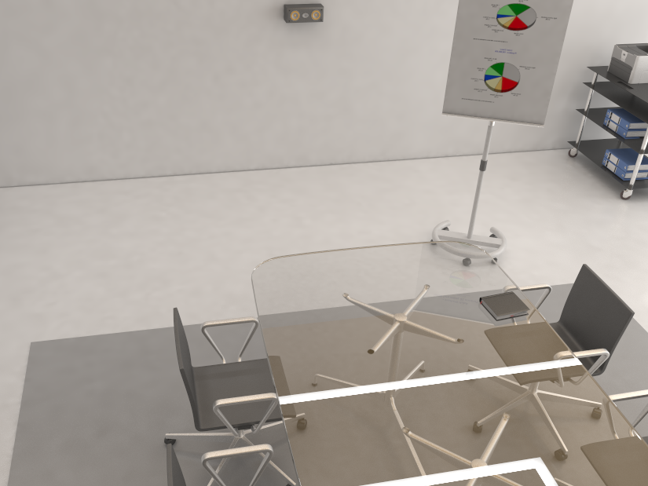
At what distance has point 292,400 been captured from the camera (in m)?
2.84

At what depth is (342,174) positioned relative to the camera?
6218 mm

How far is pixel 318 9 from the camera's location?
216 inches

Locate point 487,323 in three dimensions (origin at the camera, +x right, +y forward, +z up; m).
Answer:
(0.77, 3.34, -0.38)

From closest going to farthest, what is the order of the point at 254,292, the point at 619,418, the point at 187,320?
the point at 619,418 → the point at 254,292 → the point at 187,320

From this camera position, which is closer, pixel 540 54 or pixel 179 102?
pixel 540 54

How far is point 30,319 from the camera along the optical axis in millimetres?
4310

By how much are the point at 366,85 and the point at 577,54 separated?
1.97m

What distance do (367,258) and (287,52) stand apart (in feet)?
8.58

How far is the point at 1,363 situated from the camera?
13.0 ft

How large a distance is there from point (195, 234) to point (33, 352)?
1.59m

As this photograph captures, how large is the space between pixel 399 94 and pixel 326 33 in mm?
885

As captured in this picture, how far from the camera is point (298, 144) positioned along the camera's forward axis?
6193 mm

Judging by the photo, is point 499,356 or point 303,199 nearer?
point 499,356

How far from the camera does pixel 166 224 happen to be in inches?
211

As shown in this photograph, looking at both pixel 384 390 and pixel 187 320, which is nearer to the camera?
pixel 384 390

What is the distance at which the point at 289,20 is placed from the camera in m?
5.47

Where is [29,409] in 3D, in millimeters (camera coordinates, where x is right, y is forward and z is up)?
(-1581, 3664, -894)

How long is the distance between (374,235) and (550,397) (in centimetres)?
259

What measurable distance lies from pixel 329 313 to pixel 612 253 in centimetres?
291

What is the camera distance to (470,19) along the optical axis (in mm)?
4396

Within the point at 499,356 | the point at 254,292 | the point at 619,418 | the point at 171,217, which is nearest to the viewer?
the point at 619,418

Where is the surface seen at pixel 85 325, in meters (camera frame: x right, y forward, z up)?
(-1.49, 4.28, -0.51)
